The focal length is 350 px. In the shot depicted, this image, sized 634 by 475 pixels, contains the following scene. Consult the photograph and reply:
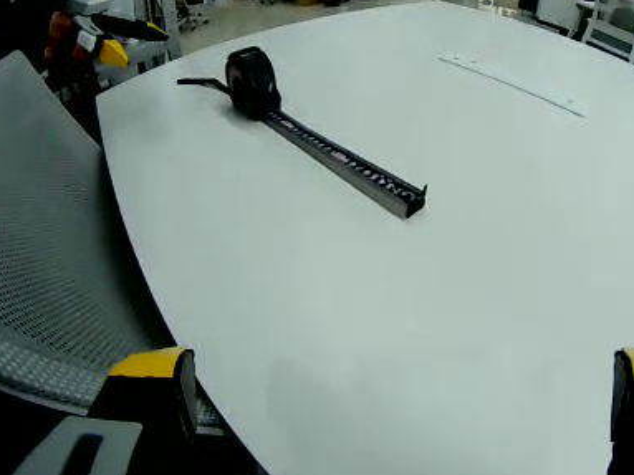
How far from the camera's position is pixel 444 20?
32.18 inches

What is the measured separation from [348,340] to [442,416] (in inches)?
3.17

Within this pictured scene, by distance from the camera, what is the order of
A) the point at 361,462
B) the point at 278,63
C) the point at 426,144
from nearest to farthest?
1. the point at 361,462
2. the point at 426,144
3. the point at 278,63

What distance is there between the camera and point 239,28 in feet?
11.232

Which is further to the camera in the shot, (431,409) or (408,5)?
(408,5)

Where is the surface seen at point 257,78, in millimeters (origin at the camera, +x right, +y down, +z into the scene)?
(-81, -193, 404)

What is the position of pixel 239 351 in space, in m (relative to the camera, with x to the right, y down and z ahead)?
(-0.056, 0.079, 0.232)

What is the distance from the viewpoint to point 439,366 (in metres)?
0.210

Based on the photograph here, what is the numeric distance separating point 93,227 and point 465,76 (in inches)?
23.49

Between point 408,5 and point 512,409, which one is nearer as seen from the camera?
point 512,409

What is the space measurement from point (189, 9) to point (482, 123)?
15.850 ft

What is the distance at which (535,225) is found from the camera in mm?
280

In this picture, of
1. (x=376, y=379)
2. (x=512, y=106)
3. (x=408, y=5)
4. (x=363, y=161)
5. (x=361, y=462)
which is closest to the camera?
(x=361, y=462)

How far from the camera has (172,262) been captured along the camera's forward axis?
0.954 ft

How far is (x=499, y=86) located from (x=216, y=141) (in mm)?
454

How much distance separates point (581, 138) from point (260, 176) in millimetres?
431

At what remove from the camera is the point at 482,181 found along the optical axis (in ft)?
1.074

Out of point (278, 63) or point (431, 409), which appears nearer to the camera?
point (431, 409)

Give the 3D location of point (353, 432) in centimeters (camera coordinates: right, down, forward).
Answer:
(1.6, 11.8, 18.8)

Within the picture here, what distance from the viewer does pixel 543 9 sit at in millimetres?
3643

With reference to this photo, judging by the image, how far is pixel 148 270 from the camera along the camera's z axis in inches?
11.29

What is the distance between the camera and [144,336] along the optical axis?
25.5 centimetres

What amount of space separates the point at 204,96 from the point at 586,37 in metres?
2.938
